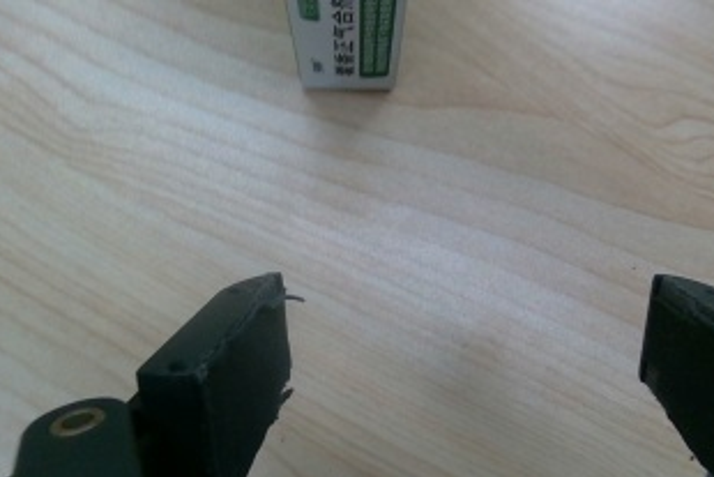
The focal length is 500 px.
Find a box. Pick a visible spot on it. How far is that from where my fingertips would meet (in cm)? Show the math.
Where the fingertips would meet: pixel (464, 305), depth ≈ 11.2 cm
Box: pixel (348, 42), depth ≈ 13.0 cm
Forward = object depth - fingertip depth = 13.0 - 11.2 = 1.8 cm
Right of the fingertips ≈ -2.9 cm
Down from the fingertips ≈ -6.7 cm
Straight-line distance = √(forward² + right² + down²) = √(1.8² + (-2.9)² + (-6.7)²) = 7.5 cm
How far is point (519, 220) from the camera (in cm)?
15.3
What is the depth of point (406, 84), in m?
0.155
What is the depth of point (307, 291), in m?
0.139
